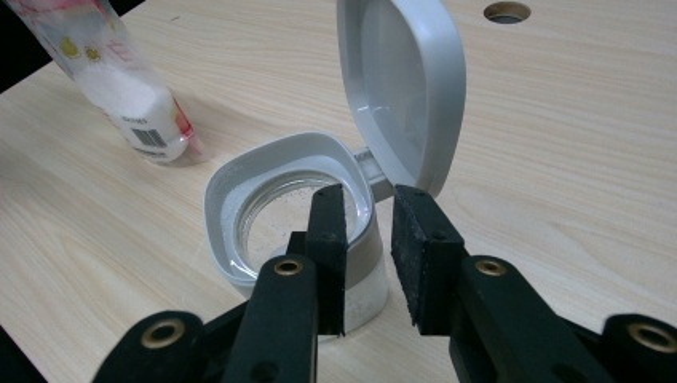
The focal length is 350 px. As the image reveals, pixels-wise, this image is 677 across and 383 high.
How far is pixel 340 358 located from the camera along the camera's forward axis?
21.0 cm

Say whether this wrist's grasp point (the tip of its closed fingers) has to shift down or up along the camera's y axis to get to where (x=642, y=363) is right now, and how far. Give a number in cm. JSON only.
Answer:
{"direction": "down", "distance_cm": 1.7}

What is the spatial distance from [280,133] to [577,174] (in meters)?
0.25

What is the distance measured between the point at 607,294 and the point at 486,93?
0.19m

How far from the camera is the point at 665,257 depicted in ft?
0.70

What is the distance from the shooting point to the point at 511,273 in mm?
69

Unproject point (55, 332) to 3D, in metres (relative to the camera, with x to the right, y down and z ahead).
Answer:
(-0.204, 0.102, 0.249)

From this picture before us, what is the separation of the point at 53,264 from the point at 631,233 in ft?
1.42

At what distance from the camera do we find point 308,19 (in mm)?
445

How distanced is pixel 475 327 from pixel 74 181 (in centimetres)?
39.5

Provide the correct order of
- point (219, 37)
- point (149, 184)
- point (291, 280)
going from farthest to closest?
point (219, 37), point (149, 184), point (291, 280)

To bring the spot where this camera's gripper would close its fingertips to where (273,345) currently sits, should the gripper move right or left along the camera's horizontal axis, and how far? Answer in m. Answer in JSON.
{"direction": "left", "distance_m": 0.018}

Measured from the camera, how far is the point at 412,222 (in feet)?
0.27

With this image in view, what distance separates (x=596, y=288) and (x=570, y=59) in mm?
229

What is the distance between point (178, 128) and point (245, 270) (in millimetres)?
183

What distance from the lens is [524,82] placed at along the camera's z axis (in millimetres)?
321

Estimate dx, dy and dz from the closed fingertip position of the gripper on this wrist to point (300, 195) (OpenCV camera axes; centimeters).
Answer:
(-2.8, -0.7, 6.6)

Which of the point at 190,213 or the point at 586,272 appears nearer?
the point at 586,272

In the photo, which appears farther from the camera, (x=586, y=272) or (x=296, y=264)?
(x=586, y=272)

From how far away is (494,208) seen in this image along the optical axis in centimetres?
25.1

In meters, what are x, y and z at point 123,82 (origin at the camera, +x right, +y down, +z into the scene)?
(-0.154, -0.080, 0.249)

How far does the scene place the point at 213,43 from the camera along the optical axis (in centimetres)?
44.7

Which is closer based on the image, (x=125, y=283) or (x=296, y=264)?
(x=296, y=264)

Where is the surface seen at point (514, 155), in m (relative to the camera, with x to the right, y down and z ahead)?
(0.142, -0.029, 0.275)

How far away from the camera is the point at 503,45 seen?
0.35 metres

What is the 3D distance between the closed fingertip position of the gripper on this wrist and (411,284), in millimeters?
33

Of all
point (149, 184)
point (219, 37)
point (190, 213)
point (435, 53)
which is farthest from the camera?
point (219, 37)
